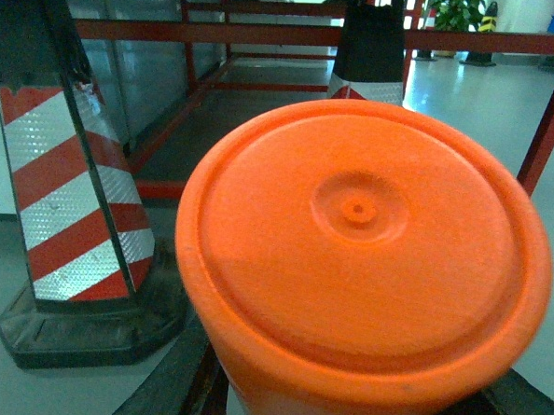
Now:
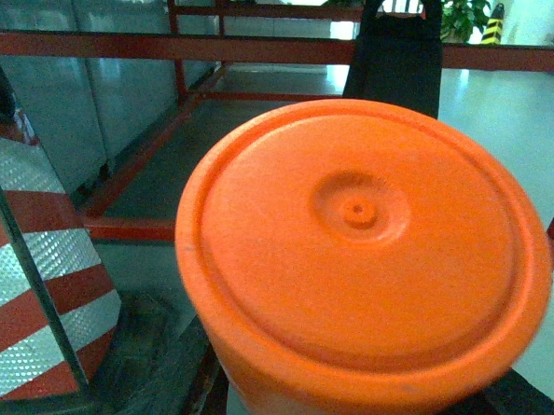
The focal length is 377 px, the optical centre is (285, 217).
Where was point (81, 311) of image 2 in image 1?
[131, 234]
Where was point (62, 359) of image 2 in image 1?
[118, 268]
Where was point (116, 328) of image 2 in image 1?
[152, 258]
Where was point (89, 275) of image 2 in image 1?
[135, 209]
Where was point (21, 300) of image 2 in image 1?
[92, 217]
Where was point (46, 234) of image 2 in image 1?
[110, 169]
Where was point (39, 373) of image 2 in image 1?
[102, 278]
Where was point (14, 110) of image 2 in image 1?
[90, 74]
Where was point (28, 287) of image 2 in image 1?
[97, 207]
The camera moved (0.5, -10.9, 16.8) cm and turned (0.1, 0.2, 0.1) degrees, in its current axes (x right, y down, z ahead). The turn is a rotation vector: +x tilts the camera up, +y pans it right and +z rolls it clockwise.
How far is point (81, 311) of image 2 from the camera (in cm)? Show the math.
Match in image 1: (131, 234)
Lens distortion: small
Without the rotation = (131, 234) rotated by (-0.1, -0.2, -0.1) degrees = (129, 235)
Shift in y = 235 − 311 = -76 px
Pixels from centre = 235 − 217 = 18 px
Depth = (focal length × move down − pixels from centre × move ahead) ÷ shift = (377 × (-10.9) − 18 × 16.8) ÷ (-76) = (-4109.3 − 302.4) ÷ (-76) = -4411.7 ÷ (-76) = 58.0 cm
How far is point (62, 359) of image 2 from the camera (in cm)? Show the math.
Match in image 1: (118, 268)
Lens distortion: small
Without the rotation = (118, 268) rotated by (-0.1, -0.2, -0.1) degrees = (116, 269)
Shift in y = 269 − 359 = -90 px
Pixels from centre = 269 − 217 = 52 px
Depth = (focal length × move down − pixels from centre × move ahead) ÷ shift = (377 × (-10.9) − 52 × 16.8) ÷ (-90) = (-4109.3 − 873.6) ÷ (-90) = -4982.9 ÷ (-90) = 55.4 cm
